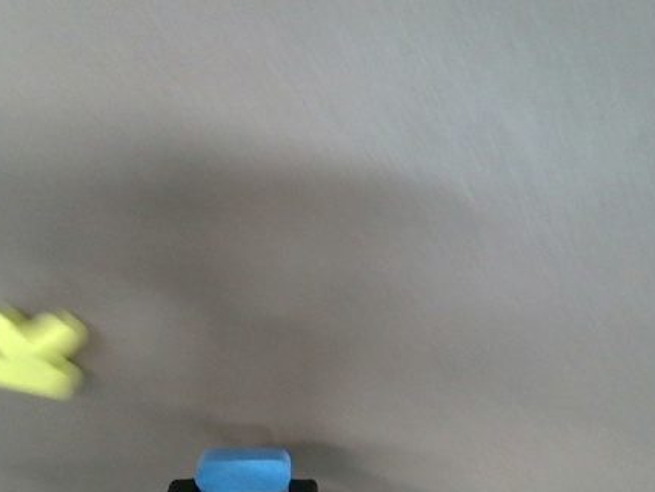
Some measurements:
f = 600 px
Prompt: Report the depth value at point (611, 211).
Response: 15.7 centimeters.

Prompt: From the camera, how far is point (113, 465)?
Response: 16.3 centimeters.

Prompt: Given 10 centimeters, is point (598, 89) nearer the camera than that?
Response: No.

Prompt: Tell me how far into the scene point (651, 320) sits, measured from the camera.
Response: 16.0 centimeters.

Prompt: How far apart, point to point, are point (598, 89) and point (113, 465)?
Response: 16.3 centimeters.

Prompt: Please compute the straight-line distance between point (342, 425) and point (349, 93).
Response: 8.8 centimeters.

